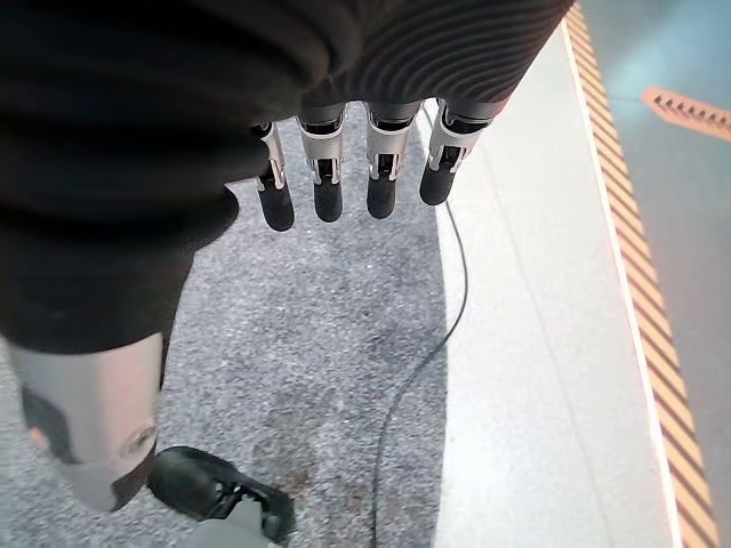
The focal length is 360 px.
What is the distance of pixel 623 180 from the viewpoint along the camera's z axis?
1016mm

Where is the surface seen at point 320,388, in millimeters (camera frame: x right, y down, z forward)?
(-47, 152, 570)

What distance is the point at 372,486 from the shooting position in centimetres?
52.7

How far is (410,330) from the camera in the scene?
0.645 metres

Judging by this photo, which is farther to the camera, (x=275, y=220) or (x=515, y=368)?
(x=515, y=368)

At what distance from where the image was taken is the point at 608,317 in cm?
77.4

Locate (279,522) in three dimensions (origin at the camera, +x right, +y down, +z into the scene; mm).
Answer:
(-90, 290, 457)

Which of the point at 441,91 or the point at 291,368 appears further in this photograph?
the point at 291,368

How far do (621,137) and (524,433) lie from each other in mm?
1016

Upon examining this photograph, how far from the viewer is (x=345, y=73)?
7.9cm

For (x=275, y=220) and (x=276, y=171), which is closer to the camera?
(x=276, y=171)

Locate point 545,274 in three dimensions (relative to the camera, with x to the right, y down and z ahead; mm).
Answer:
(423, -40, 785)

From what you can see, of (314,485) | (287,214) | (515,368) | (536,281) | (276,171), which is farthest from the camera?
(536,281)

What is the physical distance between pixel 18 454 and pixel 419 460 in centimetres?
54.6

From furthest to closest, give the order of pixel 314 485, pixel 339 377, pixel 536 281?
pixel 536 281
pixel 339 377
pixel 314 485

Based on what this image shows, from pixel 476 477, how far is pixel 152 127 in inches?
25.63

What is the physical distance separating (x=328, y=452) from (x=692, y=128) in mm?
1557

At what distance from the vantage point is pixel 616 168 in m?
1.036

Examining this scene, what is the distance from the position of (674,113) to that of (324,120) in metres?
1.645

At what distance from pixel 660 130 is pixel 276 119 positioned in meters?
1.562

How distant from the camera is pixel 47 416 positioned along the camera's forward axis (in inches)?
1.97

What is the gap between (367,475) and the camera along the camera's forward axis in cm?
53.2

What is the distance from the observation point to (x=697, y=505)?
2.102ft
